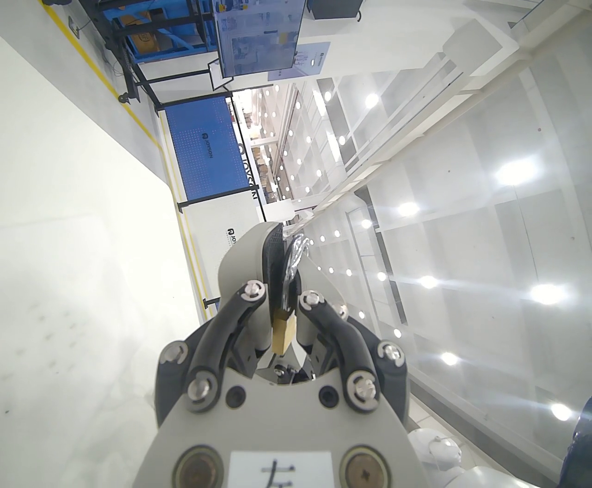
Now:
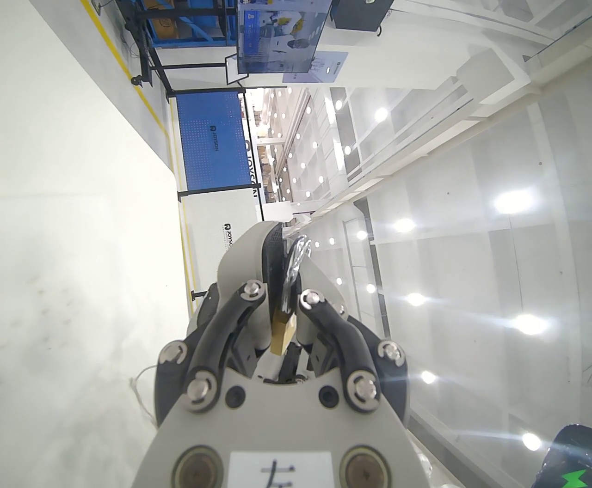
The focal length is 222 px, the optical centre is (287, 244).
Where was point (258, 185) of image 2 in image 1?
[256, 186]
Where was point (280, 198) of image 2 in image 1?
[280, 197]
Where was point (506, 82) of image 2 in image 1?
[494, 51]
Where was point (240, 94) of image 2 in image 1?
[228, 98]
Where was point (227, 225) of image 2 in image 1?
[231, 230]
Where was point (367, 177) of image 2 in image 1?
[365, 165]
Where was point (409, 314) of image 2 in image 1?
[423, 297]
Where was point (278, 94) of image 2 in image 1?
[265, 93]
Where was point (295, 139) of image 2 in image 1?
[288, 136]
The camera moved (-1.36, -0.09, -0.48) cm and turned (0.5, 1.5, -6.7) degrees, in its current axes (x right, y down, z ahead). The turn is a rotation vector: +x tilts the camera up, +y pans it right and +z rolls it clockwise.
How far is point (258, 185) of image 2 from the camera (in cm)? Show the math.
Same point in image 1: (256, 186)
Lens distortion: small
With the camera's turn undone = (256, 186) rotated by (-0.5, -1.5, 6.7) degrees = (257, 184)
Disparity in x = 257 - 258 = -1 px, too small to triangulate
Depth by eye ≈ 323.4 cm
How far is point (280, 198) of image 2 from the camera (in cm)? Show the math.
Same point in image 1: (280, 197)
Lens distortion: small
With the camera's turn undone = (280, 197) rotated by (-0.5, -1.5, 6.7) degrees = (280, 198)
Disparity in x = 280 - 280 = 0 px, too small to triangulate
Depth by eye ≈ 696.0 cm
